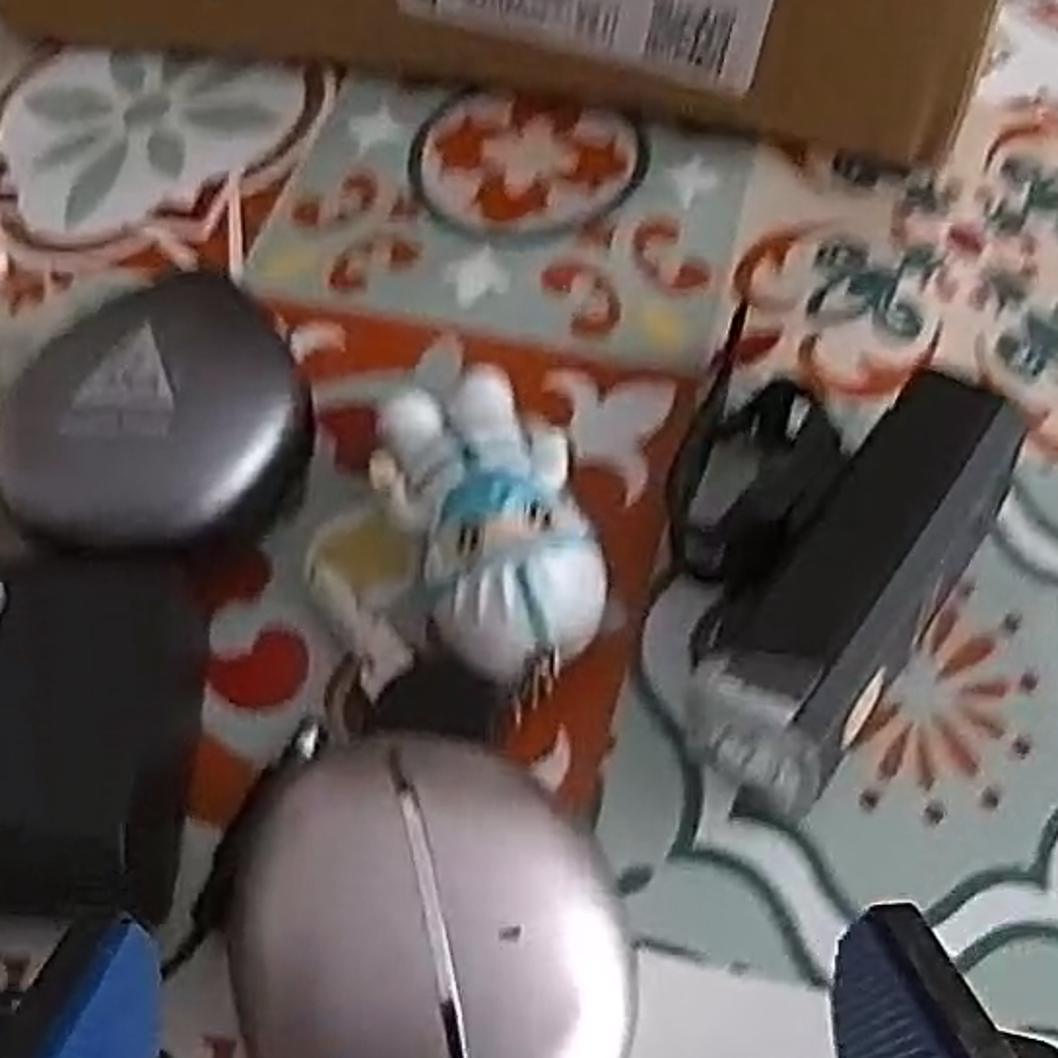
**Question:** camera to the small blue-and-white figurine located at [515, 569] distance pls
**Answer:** 16.6 centimetres

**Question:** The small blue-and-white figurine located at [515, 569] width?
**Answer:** 2.4 centimetres

